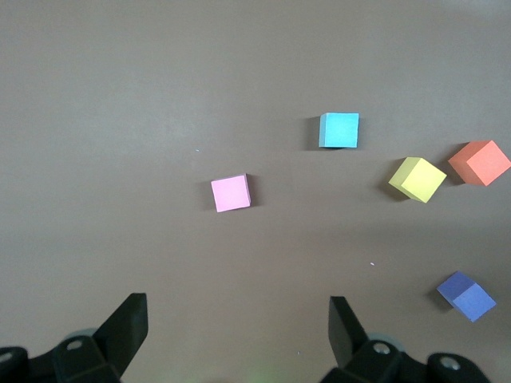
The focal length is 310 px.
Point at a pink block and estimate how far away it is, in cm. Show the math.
Pixel: (231, 193)
Edge pixels: (214, 196), (248, 190)
Span in pixels = sqrt((248 - 214)**2 + (196 - 190)**2) = 35 px
Real span ~ 6.5 cm
Depth = focal length * real span / span in pixels = 310 * 6.5 / 35 = 57.6 cm
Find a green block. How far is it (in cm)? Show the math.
Pixel: (417, 179)
Edge pixels: (400, 166), (435, 191)
Span in pixels = sqrt((435 - 400)**2 + (191 - 166)**2) = 43 px
Real span ~ 7.8 cm
Depth = focal length * real span / span in pixels = 310 * 7.8 / 43 = 56.2 cm
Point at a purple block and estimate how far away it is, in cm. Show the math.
Pixel: (460, 290)
Edge pixels: (455, 307), (478, 284)
Span in pixels = sqrt((478 - 455)**2 + (307 - 284)**2) = 33 px
Real span ~ 6.2 cm
Depth = focal length * real span / span in pixels = 310 * 6.2 / 33 = 58.2 cm
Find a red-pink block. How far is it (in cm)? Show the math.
Pixel: (480, 163)
Edge pixels: (466, 145), (494, 179)
Span in pixels = sqrt((494 - 466)**2 + (179 - 145)**2) = 44 px
Real span ~ 8.3 cm
Depth = focal length * real span / span in pixels = 310 * 8.3 / 44 = 58.5 cm
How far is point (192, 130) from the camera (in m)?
0.62
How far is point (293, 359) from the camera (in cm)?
69.4
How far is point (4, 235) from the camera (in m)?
0.66
